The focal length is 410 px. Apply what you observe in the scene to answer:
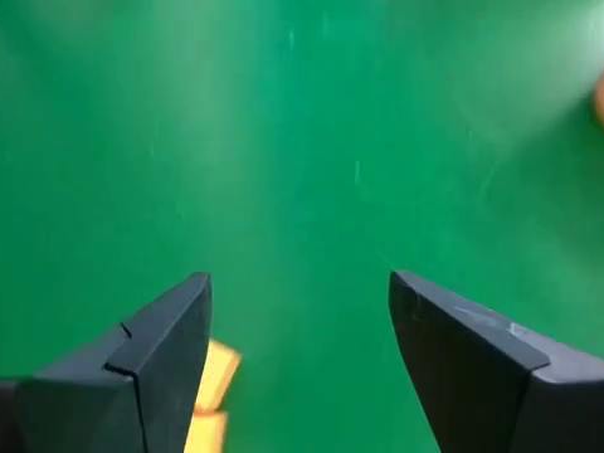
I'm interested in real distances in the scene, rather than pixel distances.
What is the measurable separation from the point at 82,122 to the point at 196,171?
10.0 cm

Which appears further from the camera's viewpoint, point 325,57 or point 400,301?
point 325,57

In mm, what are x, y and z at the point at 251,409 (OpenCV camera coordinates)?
(-28, 99, 219)

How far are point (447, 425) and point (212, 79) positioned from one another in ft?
0.936

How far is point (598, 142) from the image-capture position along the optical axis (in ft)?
0.940

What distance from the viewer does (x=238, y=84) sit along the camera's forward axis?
30.4 cm

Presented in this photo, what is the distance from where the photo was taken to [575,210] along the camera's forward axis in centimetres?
26.7

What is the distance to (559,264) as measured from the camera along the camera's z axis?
253mm

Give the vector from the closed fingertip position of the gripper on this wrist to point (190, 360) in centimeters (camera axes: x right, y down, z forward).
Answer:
(-2.5, 0.9, -3.0)

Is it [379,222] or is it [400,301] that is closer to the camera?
[400,301]

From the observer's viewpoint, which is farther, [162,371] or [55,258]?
[55,258]

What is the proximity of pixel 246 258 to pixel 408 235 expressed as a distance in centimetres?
10.2

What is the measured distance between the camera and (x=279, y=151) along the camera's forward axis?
28.1cm

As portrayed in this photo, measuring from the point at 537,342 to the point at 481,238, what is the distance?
7.89 inches

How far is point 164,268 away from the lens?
0.247m

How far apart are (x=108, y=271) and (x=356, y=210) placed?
16.1 centimetres

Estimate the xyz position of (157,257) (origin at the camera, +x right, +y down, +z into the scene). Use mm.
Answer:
(-91, 19, 250)

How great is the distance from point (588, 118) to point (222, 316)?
0.924ft

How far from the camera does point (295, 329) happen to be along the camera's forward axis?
0.773ft

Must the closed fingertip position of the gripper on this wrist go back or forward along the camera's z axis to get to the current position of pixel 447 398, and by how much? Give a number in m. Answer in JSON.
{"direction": "back", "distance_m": 0.026}

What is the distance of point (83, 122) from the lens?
0.949ft

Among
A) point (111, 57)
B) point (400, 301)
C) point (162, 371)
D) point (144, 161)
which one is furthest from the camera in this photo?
point (111, 57)

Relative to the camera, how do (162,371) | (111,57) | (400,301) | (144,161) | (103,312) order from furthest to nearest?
(111,57), (144,161), (103,312), (400,301), (162,371)

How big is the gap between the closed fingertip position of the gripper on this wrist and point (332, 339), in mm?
133

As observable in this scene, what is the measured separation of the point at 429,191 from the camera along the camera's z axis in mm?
271

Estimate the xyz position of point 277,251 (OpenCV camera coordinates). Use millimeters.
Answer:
(-16, 15, 253)

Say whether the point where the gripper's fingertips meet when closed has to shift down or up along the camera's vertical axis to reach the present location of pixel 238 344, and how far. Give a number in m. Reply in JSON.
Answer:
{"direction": "down", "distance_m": 0.050}
